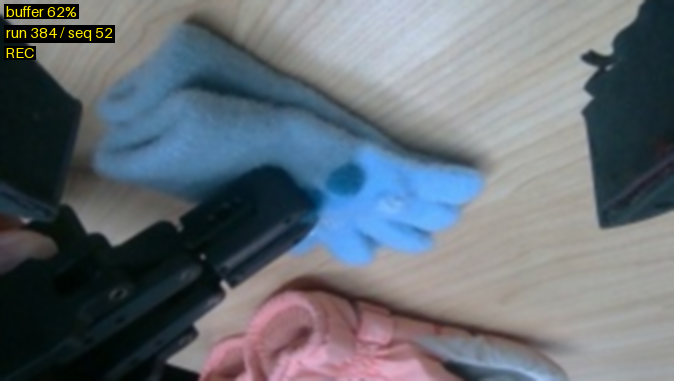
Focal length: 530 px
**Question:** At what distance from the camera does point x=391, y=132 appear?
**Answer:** ~7.7 inches

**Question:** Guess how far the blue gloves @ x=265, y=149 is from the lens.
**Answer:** ~6.9 inches

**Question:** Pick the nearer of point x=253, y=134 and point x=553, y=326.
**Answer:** point x=253, y=134

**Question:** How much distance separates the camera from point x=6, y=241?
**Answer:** ~6.4 inches

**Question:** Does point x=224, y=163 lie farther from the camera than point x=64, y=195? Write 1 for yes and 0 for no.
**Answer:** 0

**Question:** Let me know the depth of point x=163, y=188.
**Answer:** ~7.4 inches

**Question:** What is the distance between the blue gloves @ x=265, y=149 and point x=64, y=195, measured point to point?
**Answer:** ~5.3 inches

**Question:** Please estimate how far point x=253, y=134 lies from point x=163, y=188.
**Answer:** ~1.7 inches

